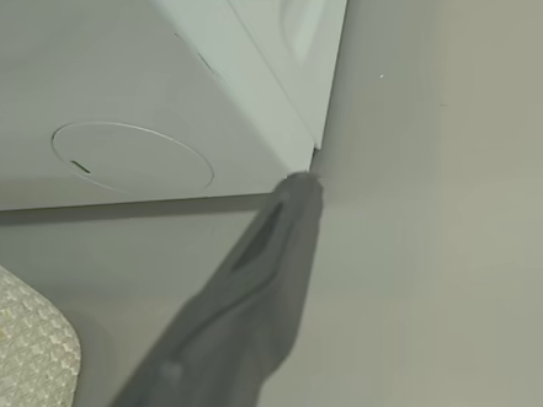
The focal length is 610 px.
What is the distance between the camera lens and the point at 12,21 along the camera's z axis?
355 mm

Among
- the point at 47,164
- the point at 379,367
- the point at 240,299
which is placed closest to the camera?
the point at 240,299

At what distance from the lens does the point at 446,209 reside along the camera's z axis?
17.90 inches

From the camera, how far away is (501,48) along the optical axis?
0.502 metres

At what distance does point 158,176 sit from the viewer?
49.7cm

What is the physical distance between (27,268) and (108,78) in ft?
0.880

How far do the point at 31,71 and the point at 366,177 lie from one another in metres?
0.243

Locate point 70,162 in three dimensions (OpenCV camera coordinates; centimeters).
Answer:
(-14.1, -3.2, 49.8)

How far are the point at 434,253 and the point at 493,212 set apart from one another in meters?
0.054

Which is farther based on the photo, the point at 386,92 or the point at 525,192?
the point at 386,92

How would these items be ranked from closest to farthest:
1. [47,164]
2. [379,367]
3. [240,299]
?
[240,299]
[379,367]
[47,164]

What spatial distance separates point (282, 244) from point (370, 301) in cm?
36.6

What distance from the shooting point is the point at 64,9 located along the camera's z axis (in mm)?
337

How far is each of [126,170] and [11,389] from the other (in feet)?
0.505

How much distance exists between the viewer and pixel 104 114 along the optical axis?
1.399 ft

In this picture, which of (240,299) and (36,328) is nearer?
(240,299)

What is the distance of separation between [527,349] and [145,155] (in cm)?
29.3

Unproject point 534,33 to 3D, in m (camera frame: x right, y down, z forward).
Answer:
(0.228, -0.147, 0.495)

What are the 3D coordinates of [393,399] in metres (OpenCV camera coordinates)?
(0.079, 0.127, 0.412)

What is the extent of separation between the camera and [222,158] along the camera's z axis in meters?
0.456

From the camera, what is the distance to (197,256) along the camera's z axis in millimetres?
533

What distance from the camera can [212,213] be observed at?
0.549 meters
